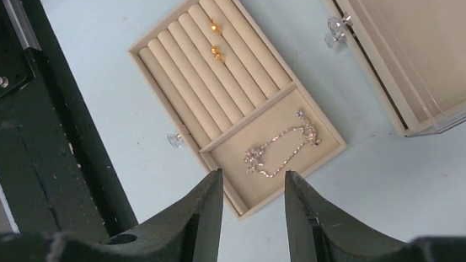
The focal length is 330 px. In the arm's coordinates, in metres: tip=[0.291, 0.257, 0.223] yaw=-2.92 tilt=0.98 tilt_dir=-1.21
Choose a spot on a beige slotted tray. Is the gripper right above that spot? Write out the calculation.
Beige slotted tray: at (180, 78)
Going straight down, the gripper lands at: (295, 169)
Gap right in the picture: about -0.125 m
Gap up in the picture: about 0.101 m
Picture right, in the arm's axes = (cos(yaw), sin(yaw)) = (cos(-2.92), sin(-2.92)) = (-0.976, -0.220)
Picture up, in the arm's axes = (-sin(yaw), cos(yaw)) = (0.220, -0.976)
Move = gap right * picture right + gap up * picture up = -0.125 * (-0.976, -0.220) + 0.101 * (0.220, -0.976) = (0.144, -0.071) m
Target = tip + move = (0.291, 0.257) + (0.144, -0.071) = (0.435, 0.186) m
Distance to move = sqrt(0.144^2 + (-0.071)^2) = 0.161 m
Lined up (within 0.02 m)? 0.161 >= 0.02, so no
